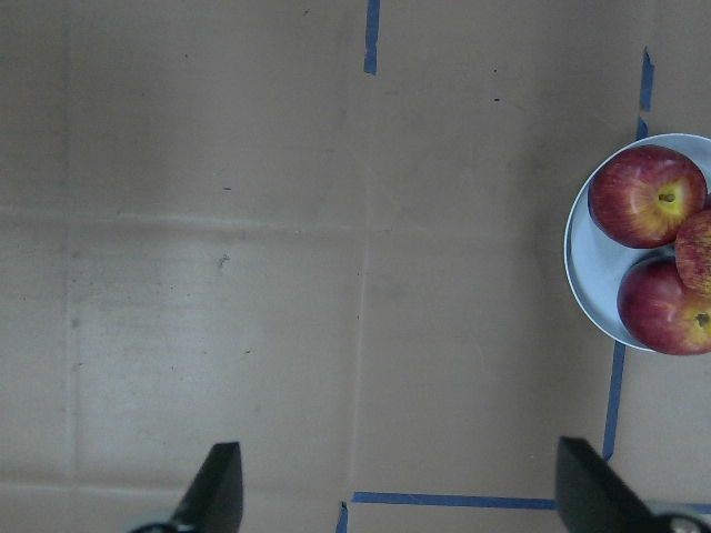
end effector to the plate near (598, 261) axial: 11.1 inches.
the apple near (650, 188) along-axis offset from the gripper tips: 8.6 inches.
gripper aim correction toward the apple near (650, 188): Right by 7.7 inches, up by 3.7 inches.
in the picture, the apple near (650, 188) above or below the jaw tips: Above.
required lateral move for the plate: Right.
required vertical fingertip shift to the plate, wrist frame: Up by 1.4 inches.
